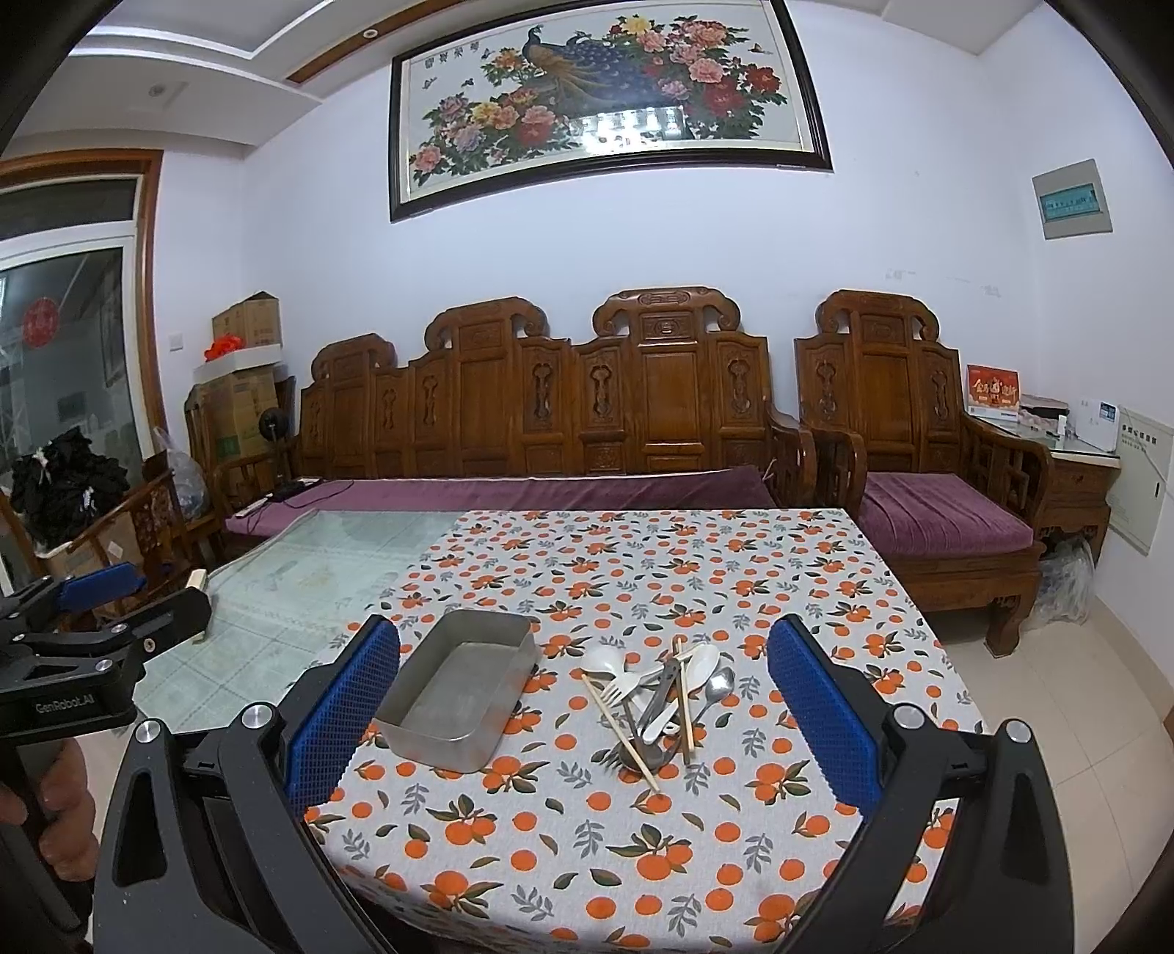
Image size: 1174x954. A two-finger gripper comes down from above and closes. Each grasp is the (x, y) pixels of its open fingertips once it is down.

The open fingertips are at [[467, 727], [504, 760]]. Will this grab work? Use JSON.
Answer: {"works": true}

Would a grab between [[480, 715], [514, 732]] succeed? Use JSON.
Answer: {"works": true}

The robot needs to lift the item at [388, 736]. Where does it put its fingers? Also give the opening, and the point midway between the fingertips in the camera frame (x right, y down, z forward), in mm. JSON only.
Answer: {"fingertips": [[475, 719], [520, 722]], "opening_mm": 47, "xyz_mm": [-86, 225, 406]}

